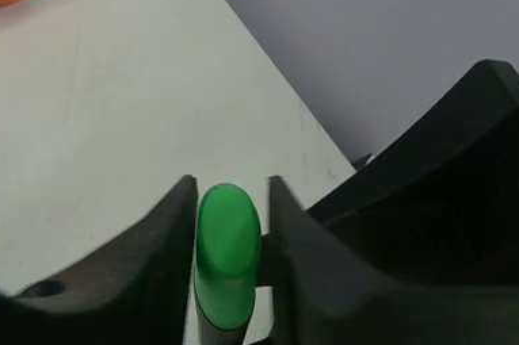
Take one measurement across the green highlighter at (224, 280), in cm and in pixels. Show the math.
Real size ≈ 1.5 cm
Edges: (194, 279), (255, 282)
Size in pixels = √((255 − 194)² + (282 − 279)²) = 61 px
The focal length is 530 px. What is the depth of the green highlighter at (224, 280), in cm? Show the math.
Distance from the camera = focal length × real size ÷ size in pixels = 530 × 1.5 ÷ 61 = 13.0 cm
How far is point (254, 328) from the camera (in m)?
0.482
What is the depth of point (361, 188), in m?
0.167
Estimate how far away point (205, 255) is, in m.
0.124
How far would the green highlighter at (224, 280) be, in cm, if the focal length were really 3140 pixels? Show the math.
Distance from the camera = focal length × real size ÷ size in pixels = 3140 × 1.5 ÷ 61 = 77.2 cm
